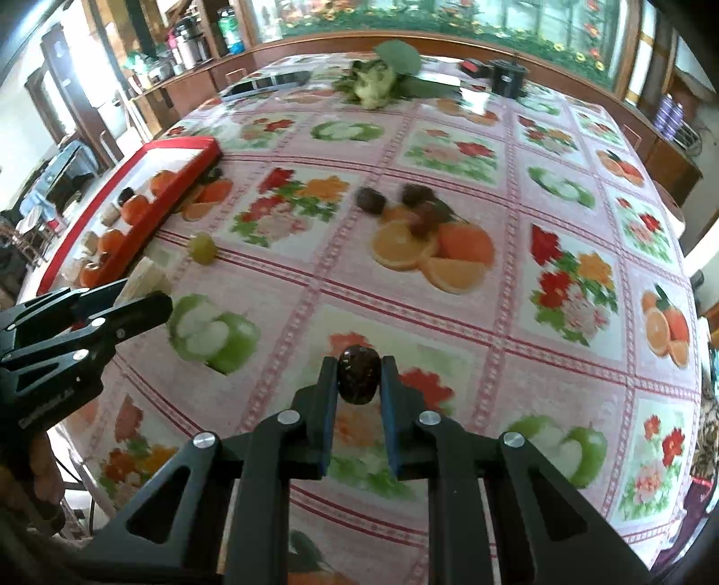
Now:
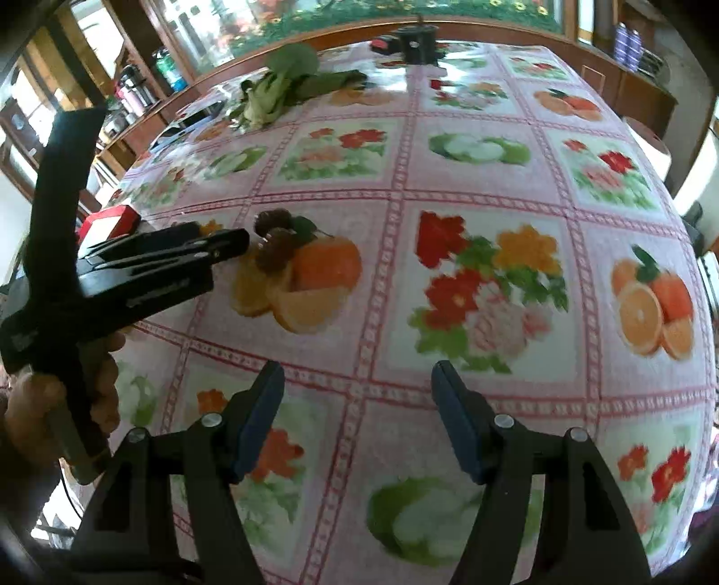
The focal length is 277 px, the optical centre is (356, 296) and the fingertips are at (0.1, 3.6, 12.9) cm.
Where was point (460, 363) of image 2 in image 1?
[562, 334]
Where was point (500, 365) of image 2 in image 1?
[583, 340]
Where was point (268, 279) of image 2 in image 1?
[413, 242]
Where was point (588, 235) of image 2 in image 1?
[630, 269]
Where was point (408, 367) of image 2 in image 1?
[531, 331]
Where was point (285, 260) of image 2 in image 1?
[428, 230]
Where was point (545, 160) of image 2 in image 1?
[605, 209]
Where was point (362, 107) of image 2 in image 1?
[468, 122]
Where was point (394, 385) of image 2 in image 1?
[523, 343]
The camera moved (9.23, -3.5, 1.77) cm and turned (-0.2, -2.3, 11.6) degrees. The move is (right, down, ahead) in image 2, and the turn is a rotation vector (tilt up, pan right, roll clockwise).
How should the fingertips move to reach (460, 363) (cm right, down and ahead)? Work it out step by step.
Same point in image 1: (562, 334)
Lens distortion: too large to triangulate
Depth by eye: about 11.9 cm
Right of the camera: about 4.8 cm
Down from the camera: about 3.1 cm
Offset = (right, down, depth) - fingertips = (4.8, 3.1, 11.9) - (0.1, 3.6, 12.9) = (4.7, -0.5, -1.0) cm
Between the fingers? maybe
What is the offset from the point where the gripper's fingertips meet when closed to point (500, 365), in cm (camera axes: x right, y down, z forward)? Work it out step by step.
Same point in image 1: (583, 340)
Lens distortion: too large to triangulate
Depth by eye: about 11.4 cm
Right of the camera: about 6.7 cm
Down from the camera: about 3.2 cm
Offset = (right, down, depth) - fingertips = (6.7, 3.2, 11.4) - (0.1, 3.6, 12.9) = (6.6, -0.4, -1.5) cm
Between the fingers? no
